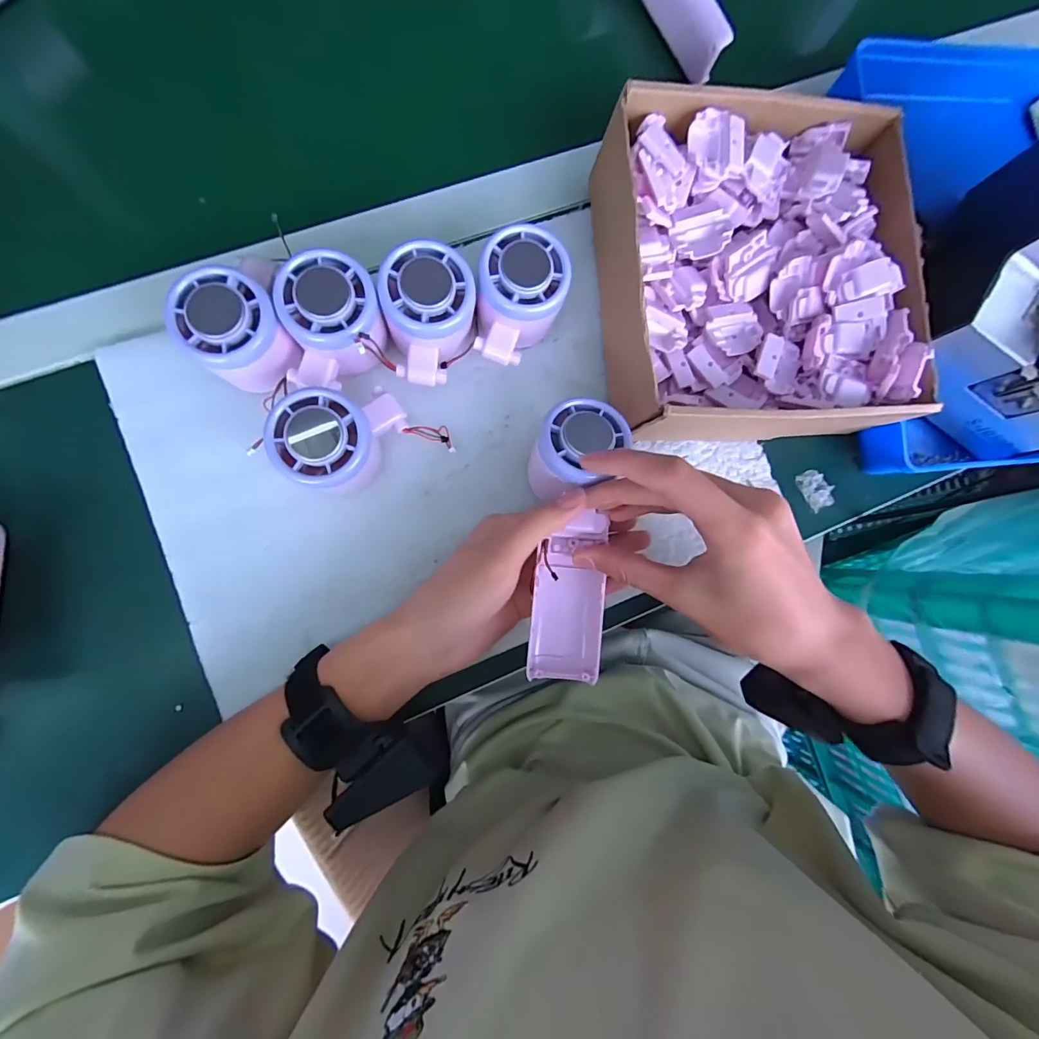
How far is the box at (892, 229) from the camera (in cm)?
31.6
